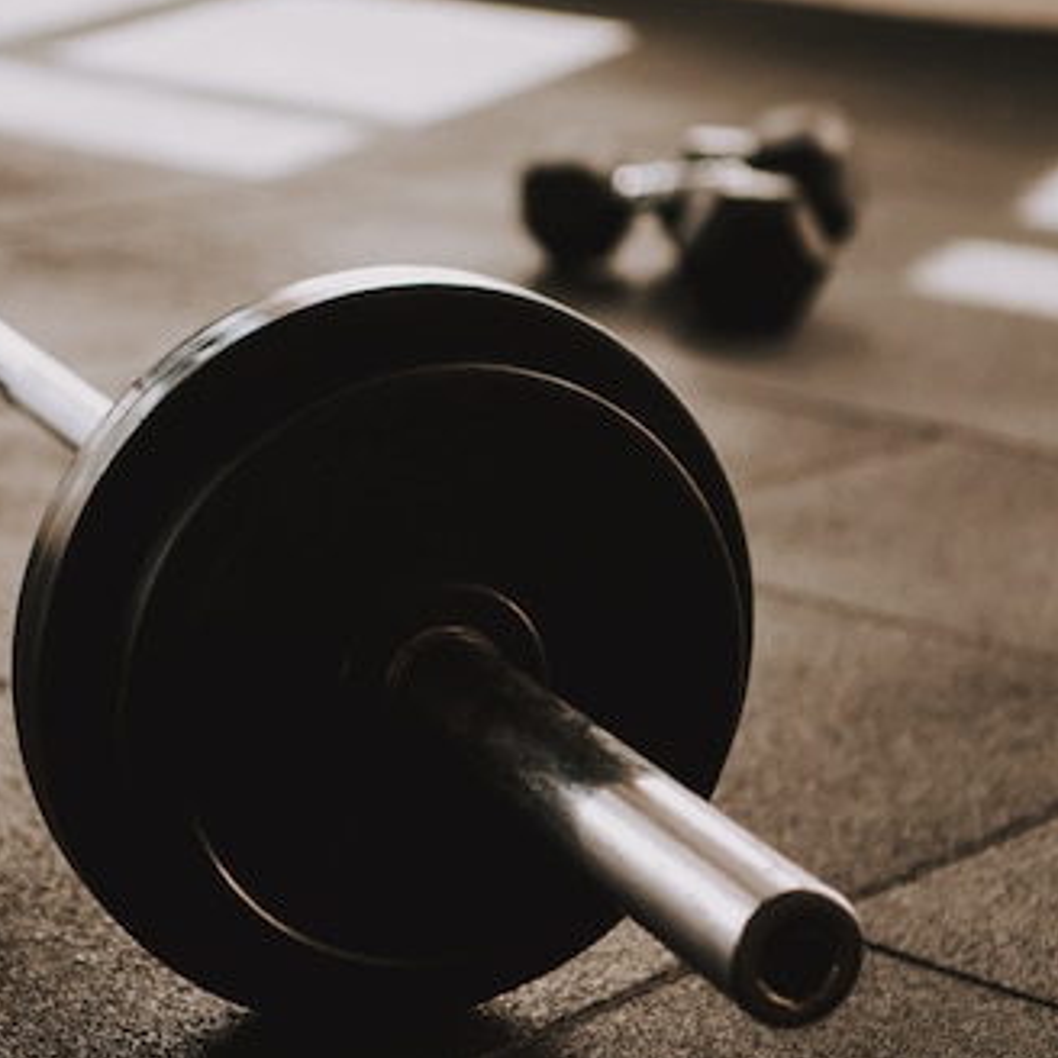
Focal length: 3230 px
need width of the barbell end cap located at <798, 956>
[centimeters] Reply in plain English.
Something like 5.0cm.
